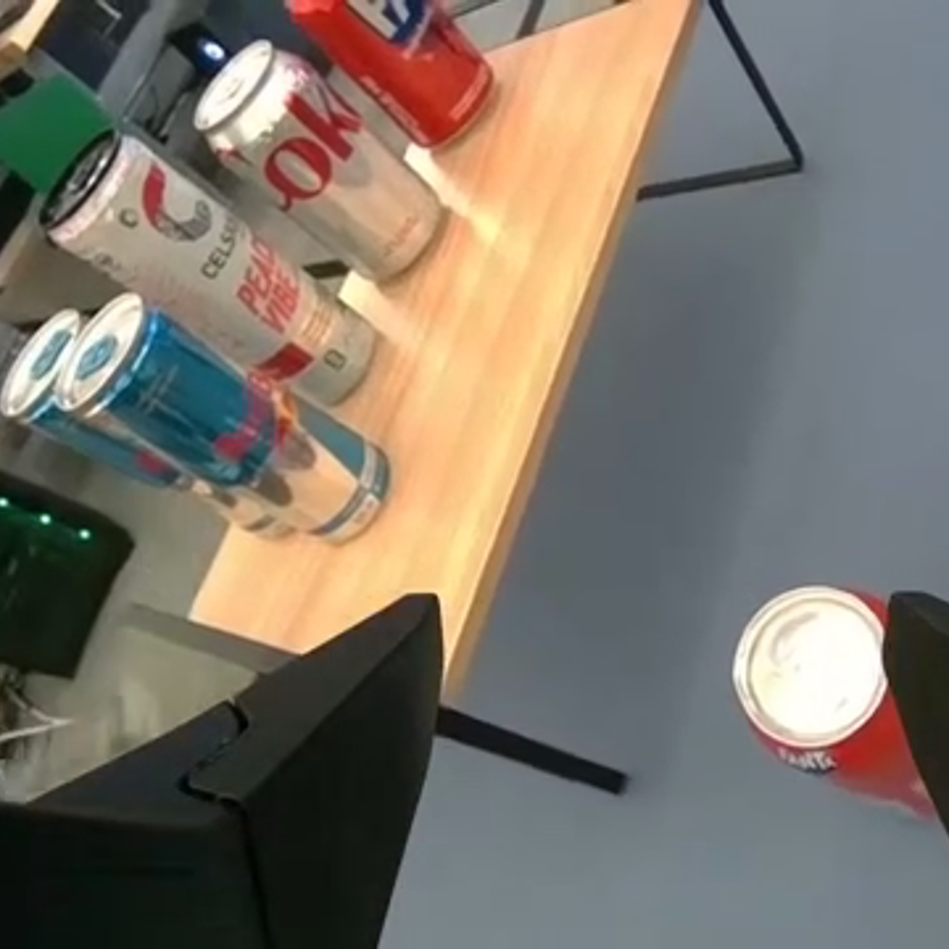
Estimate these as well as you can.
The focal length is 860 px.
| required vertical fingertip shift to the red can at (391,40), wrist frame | Up by 11.3 cm. |
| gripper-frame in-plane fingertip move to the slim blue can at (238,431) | Left by 13.7 cm / down by 3.4 cm. |
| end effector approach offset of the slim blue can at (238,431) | 20.2 cm. |
